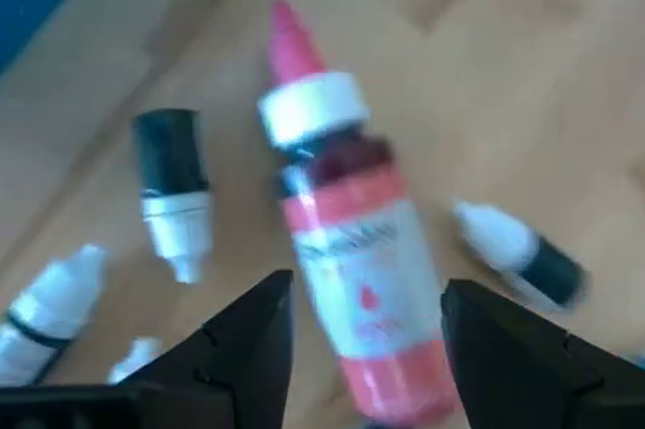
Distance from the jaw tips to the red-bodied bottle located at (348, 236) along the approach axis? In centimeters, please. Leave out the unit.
3.1
